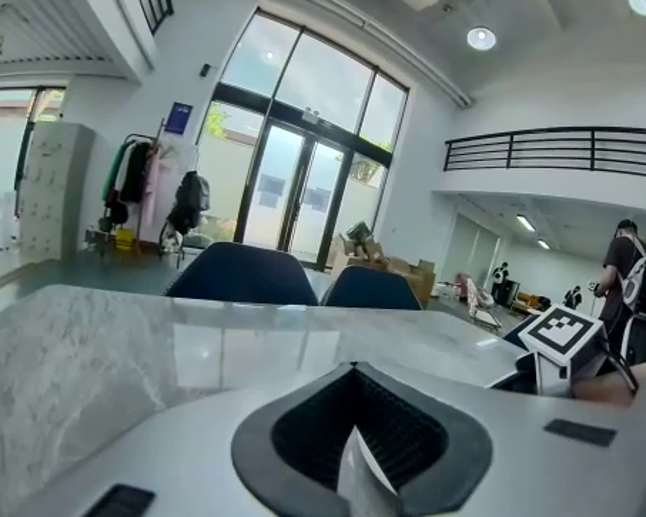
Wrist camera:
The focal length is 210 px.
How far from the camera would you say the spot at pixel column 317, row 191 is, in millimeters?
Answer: 3884 mm
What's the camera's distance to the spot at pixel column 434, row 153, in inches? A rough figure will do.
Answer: 170 in
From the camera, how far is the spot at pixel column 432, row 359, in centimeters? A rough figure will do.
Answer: 40 cm
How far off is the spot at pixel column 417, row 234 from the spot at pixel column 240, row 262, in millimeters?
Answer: 4703 mm
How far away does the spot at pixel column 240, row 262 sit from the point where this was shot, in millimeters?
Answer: 596 mm
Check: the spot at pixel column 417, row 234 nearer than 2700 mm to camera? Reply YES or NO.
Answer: NO
